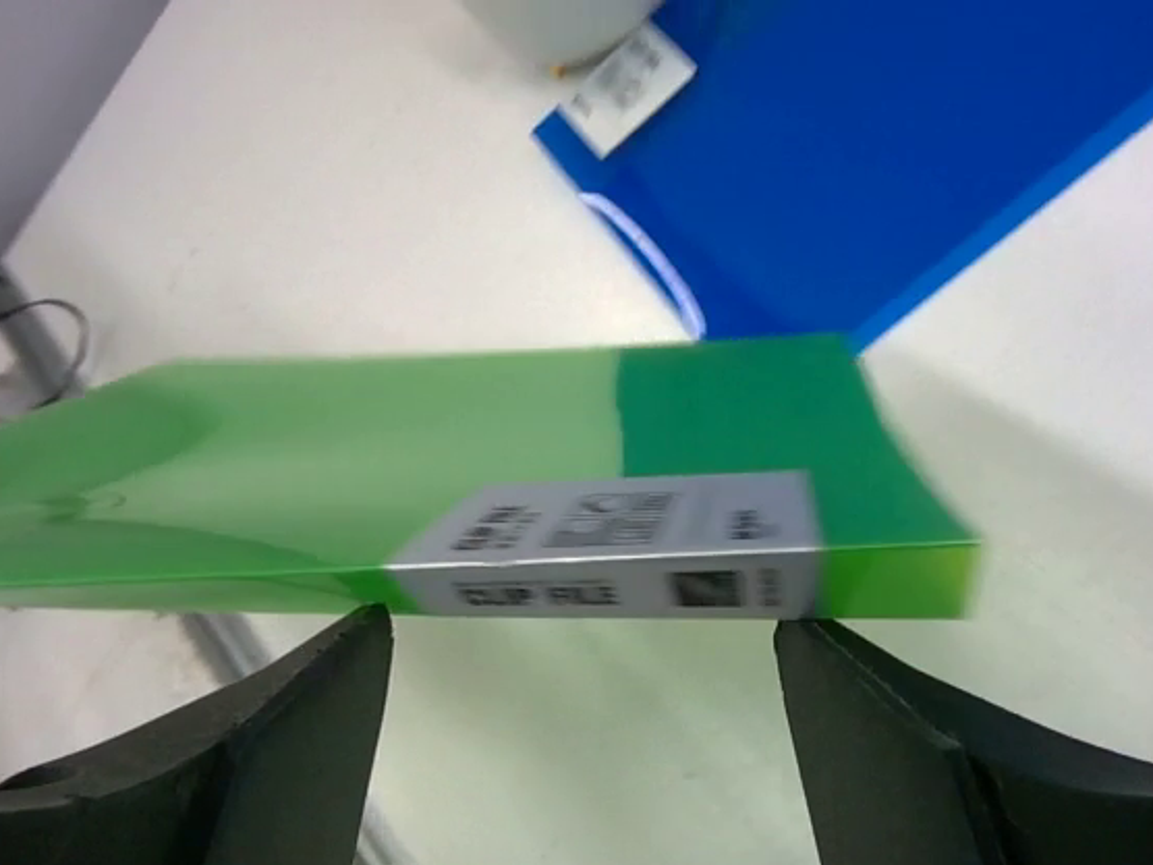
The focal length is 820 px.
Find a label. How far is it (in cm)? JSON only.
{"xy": [645, 71], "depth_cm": 49.1}
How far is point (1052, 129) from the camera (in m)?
0.395
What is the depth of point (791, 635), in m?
0.141
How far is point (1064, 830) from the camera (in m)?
0.061
